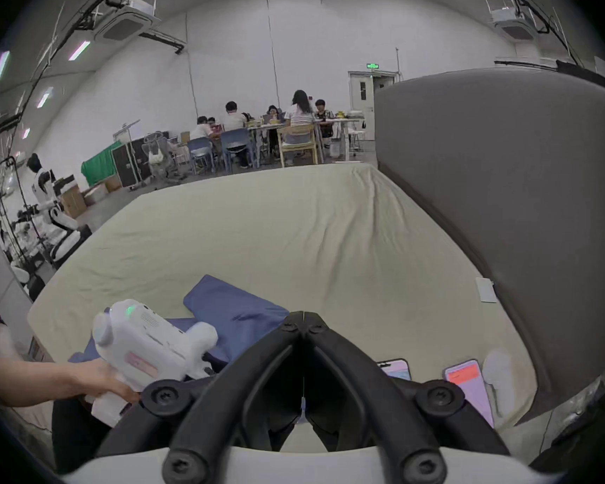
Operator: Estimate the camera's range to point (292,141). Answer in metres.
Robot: 2.715 m.
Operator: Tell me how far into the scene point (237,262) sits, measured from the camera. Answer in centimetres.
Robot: 54.8 cm.
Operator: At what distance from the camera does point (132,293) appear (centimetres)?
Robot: 45.8 cm.
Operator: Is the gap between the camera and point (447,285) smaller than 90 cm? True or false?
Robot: True.
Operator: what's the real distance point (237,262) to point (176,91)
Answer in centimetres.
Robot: 698.2 cm.
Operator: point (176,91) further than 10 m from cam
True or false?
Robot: False.
